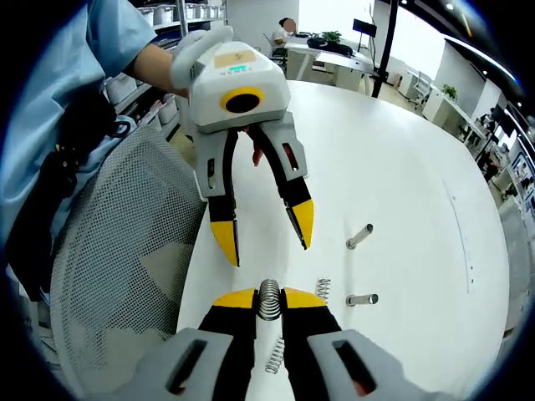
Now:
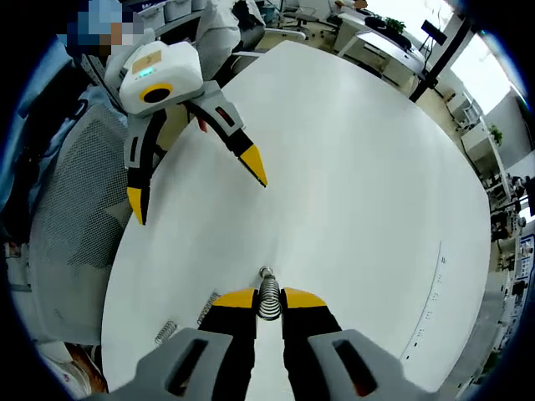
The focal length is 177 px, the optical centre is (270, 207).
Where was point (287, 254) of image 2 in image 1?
[358, 224]
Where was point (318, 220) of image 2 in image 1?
[364, 195]
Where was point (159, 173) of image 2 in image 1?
hidden
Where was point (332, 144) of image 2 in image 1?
[344, 144]
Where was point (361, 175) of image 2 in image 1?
[373, 159]
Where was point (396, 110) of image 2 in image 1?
[370, 109]
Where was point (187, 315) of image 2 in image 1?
hidden
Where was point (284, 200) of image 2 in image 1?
[336, 187]
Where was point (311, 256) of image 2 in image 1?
[373, 220]
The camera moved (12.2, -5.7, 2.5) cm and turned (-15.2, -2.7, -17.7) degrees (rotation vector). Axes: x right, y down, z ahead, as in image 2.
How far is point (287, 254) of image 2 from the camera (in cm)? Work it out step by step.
Same point in image 1: (358, 224)
Lens distortion: too large to triangulate
Estimated depth ≈ 22.2 cm
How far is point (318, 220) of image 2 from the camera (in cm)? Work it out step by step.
Same point in image 1: (364, 195)
Lens distortion: too large to triangulate
Estimated depth ≈ 23.7 cm
